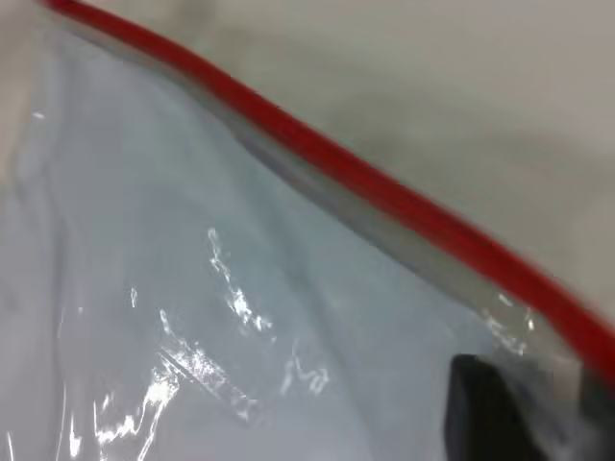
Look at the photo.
Estimate the real-world distance between the point at x=392, y=68 and the point at x=332, y=424. Answer in millimetres. Reply in plain English.
Answer:
My estimate is 153 mm.
Estimate the real-world distance between the point at x=31, y=279 and the point at x=397, y=445. Answer in millimetres. Reply in plain English.
Answer:
My estimate is 211 mm.
Estimate the real-world distance between the point at x=475, y=131 and the point at x=610, y=96. Answer in millimetres. Reply in plain English.
Answer:
My estimate is 48 mm.
